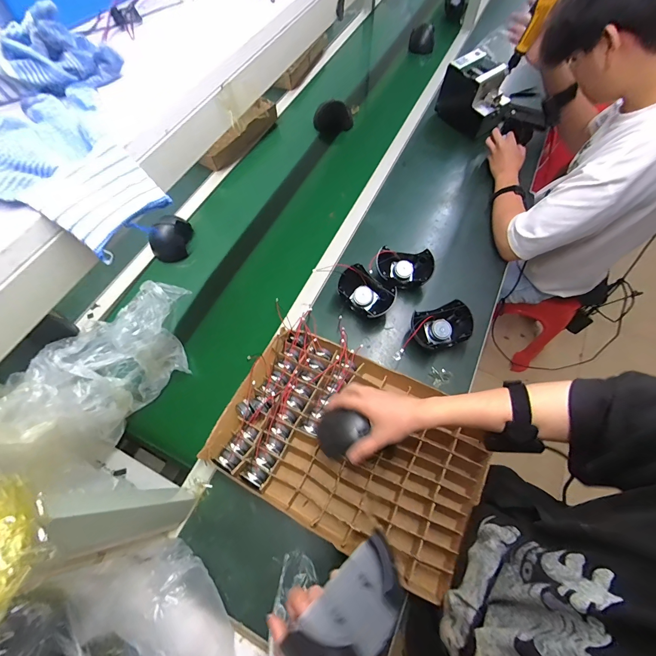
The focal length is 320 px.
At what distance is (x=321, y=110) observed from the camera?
1.076 meters

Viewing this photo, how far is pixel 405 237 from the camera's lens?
88.5 cm

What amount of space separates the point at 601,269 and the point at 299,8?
122.6 centimetres

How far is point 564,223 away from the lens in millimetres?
685

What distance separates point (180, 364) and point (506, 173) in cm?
100.2

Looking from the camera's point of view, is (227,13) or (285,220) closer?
(227,13)

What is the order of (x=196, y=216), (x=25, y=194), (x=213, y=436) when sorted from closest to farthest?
(x=25, y=194) → (x=213, y=436) → (x=196, y=216)

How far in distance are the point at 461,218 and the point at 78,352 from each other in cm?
102.0

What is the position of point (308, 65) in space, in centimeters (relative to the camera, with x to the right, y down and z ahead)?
(-7.4, -99.6, 120.5)

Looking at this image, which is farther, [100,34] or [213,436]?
[213,436]

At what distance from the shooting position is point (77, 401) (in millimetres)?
662

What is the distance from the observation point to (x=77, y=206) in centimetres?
23.2

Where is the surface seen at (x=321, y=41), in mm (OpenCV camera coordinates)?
(-25, -1140, 1264)

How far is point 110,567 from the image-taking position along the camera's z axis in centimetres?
49.7

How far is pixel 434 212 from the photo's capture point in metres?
0.927

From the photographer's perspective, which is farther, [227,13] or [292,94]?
[292,94]

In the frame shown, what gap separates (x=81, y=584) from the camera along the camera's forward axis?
1.681 feet

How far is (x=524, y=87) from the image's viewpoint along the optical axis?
3.478 feet

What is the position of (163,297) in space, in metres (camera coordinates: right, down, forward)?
(-0.406, -0.076, 0.784)

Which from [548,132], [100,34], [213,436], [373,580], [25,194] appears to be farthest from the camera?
[548,132]

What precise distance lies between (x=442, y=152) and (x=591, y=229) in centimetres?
57.1

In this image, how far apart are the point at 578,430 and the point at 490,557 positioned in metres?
0.194

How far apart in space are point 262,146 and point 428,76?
884 mm
